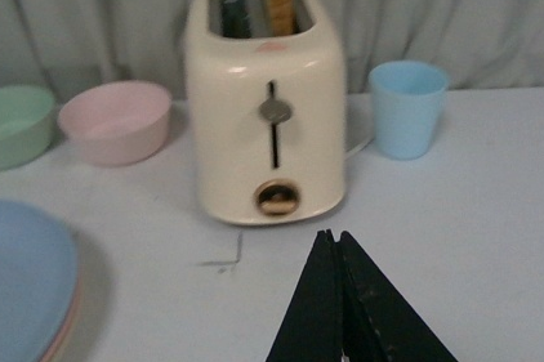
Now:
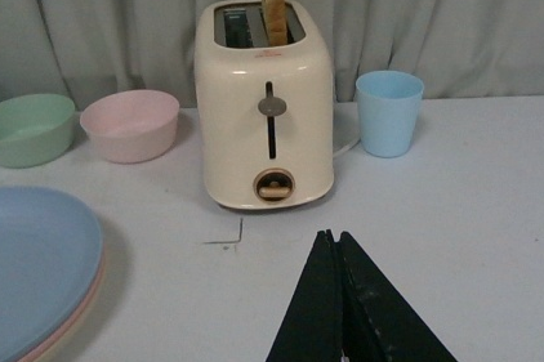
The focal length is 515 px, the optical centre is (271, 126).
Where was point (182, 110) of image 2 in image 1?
[174, 103]
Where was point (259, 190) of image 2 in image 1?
[261, 203]
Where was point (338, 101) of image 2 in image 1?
[349, 94]
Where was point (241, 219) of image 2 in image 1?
[240, 235]
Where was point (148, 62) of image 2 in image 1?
[136, 49]
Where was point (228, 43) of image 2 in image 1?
[225, 31]
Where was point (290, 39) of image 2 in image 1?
[296, 28]
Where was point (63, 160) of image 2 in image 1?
[42, 162]
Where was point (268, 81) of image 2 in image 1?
[271, 80]
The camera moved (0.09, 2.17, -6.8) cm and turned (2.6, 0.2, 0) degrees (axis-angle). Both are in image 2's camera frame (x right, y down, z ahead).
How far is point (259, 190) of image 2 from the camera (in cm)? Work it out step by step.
Match in image 1: (261, 203)
Lens distortion: small
Corrected for the turn = (261, 203) rotated by (-2.6, -0.2, 0) degrees = (259, 227)
Disparity in y = 227 - 190 = 37 px
Pixels from centre = 227 - 126 = 101 px
Depth = (focal length × move down - pixels from centre × move ahead) / disparity = (515 × 2.17 - 101 × (-6.8)) / 37 = (1117.55 - (-686.8)) / 37 = 1804.35 / 37 = 48.8 cm
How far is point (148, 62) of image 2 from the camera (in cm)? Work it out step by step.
Match in image 1: (136, 49)
Lens distortion: small
Corrected for the turn = (136, 49) rotated by (-2.6, -0.2, 0) degrees = (135, 73)
Disparity in x = 135 - 148 = -13 px
Pixels from centre = 135 - 271 = -136 px
Depth = (focal length × move right - pixels from centre × move ahead) / disparity = (515 × 0.09 - (-136) × (-6.8)) / (-13) = (46.35 - 924.8) / (-13) = -878.45 / (-13) = 67.6 cm
